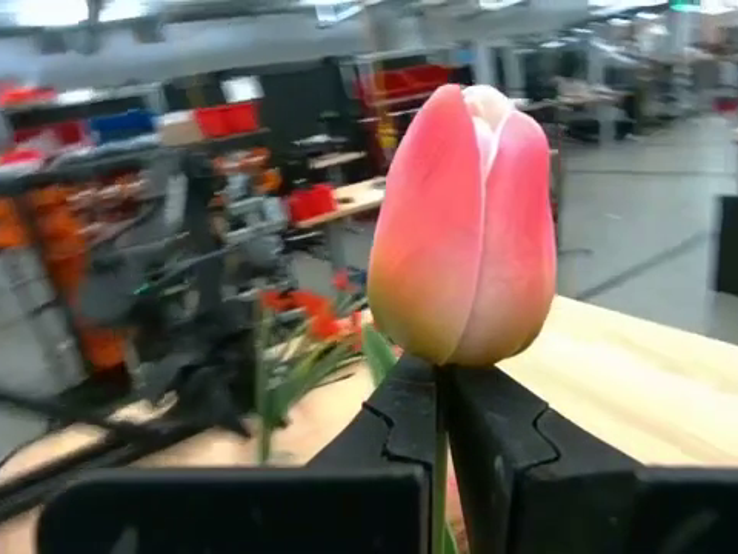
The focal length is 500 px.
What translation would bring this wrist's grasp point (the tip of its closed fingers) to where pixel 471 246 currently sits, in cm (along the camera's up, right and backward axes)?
(2.4, 0.2, 2.5)

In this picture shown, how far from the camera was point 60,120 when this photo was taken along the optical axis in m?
3.811

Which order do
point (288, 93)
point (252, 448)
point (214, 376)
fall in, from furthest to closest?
1. point (288, 93)
2. point (252, 448)
3. point (214, 376)

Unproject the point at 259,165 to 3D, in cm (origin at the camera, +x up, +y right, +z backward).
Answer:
(52.0, -51.0, -233.9)

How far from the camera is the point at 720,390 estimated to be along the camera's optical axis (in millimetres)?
389

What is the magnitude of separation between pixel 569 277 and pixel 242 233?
1.993m

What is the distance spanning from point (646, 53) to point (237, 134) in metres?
5.115

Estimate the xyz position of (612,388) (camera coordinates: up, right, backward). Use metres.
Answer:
(-0.097, 0.212, -0.421)

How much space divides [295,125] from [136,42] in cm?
151.6

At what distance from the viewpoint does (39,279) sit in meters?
2.387

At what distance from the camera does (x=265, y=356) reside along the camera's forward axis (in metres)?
0.544

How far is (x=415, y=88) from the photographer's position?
15.772 ft

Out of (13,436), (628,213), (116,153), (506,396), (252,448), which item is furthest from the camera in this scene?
(628,213)

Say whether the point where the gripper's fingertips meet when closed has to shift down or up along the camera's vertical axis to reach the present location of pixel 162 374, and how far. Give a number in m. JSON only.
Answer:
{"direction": "down", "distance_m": 0.068}

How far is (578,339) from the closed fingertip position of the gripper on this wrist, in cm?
45.0

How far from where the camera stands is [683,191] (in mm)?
4161

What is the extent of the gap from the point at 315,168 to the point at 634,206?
9.205 feet

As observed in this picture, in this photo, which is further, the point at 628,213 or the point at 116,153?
the point at 628,213

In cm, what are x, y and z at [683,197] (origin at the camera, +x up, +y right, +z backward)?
(65.7, 261.0, -399.2)

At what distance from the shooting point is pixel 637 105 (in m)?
5.443

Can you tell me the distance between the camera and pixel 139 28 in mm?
4375

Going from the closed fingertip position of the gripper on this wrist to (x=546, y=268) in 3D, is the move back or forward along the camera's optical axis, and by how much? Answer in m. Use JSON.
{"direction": "back", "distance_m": 0.020}

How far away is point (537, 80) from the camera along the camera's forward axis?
529.3 cm

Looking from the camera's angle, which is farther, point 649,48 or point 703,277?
point 649,48

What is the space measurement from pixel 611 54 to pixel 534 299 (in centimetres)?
633.2

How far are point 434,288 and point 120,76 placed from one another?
5.113m

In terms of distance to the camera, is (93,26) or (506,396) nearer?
(506,396)
